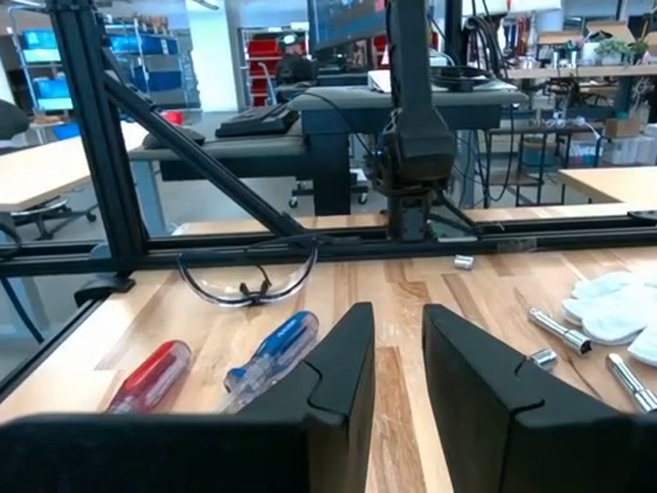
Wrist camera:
Prompt: How much distance lies between the point at [634, 133] and the point at [639, 141], point to point?
[a] 0.02 m [b] 0.01 m [c] 0.03 m [d] 0.06 m
Response: d

Prompt: From where this photo was taken, how far away is the point at [530, 196]?
[a] 12.89 m [b] 5.86 m [c] 2.67 m [d] 28.35 m
Response: c

Prompt: how far is the point at [530, 196] from the point at [144, 255] in real life
[a] 2.58 m [b] 5.41 m [c] 11.35 m
Response: a

Prompt: Tell me: the point at [144, 255] or the point at [639, 141], which is nearer the camera?
[a] the point at [639, 141] [b] the point at [144, 255]
Response: b

Prompt: What's the 3D distance the point at [226, 123] to the point at [392, 60]?
[a] 0.55 m [b] 0.34 m
Response: a

Prompt: How far is the point at [392, 60] from where the picture was taken?
[a] 0.52 m [b] 0.91 m
Response: a

Prompt: between the point at [598, 110] and the point at [226, 123] which is further from camera
[a] the point at [226, 123] [b] the point at [598, 110]
Response: b

